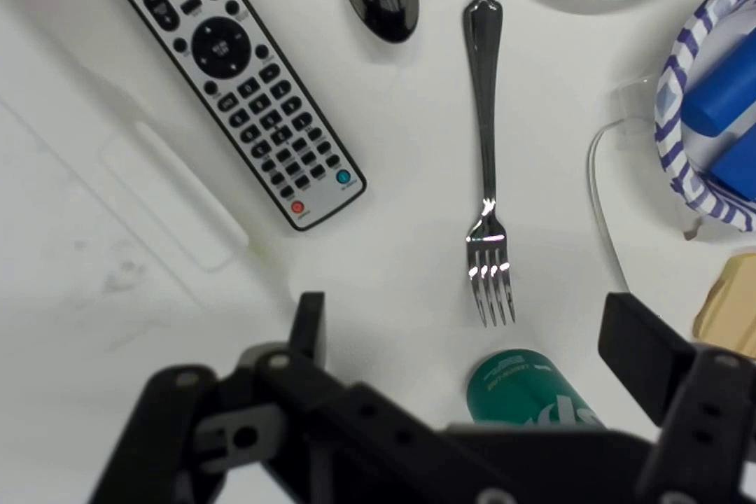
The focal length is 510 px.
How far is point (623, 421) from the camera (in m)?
0.363
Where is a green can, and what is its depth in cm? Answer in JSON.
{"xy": [521, 394], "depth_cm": 29.4}
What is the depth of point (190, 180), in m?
0.189
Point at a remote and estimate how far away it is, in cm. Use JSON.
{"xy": [210, 32], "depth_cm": 25.4}
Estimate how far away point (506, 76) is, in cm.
28.8
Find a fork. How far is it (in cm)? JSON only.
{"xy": [487, 236], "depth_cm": 31.1}
